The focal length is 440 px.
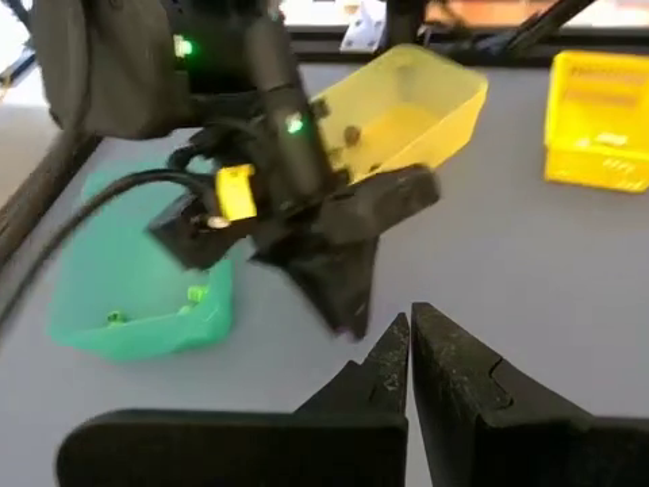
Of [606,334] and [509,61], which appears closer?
[606,334]

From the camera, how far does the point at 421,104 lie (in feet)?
1.69

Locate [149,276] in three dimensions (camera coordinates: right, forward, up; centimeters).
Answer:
(-16.7, 43.4, -3.2)

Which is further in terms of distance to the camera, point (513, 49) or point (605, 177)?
point (513, 49)

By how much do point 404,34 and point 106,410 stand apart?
20.46 inches

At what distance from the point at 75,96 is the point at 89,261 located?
0.849 feet

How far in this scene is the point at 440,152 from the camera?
0.43m

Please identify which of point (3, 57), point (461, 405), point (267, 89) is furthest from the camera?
point (3, 57)

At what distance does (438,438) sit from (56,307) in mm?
351

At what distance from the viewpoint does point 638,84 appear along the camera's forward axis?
17.58 inches

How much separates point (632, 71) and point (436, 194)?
0.40m

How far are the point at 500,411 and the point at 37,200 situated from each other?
0.57 m

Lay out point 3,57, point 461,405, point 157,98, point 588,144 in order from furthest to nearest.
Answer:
1. point 3,57
2. point 588,144
3. point 157,98
4. point 461,405

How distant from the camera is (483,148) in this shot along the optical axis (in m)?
0.47

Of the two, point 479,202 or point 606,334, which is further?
point 479,202

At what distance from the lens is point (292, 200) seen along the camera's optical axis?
23.6 cm

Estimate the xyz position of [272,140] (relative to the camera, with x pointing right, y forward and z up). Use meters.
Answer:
(-0.027, 0.231, 0.054)

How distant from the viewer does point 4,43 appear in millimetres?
2683

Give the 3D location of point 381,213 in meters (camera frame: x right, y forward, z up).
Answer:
(0.026, 0.192, 0.013)

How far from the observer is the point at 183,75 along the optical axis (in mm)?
186

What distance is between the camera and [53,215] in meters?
0.51

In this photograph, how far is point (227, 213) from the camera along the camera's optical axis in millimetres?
216

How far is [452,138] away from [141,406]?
0.37 meters
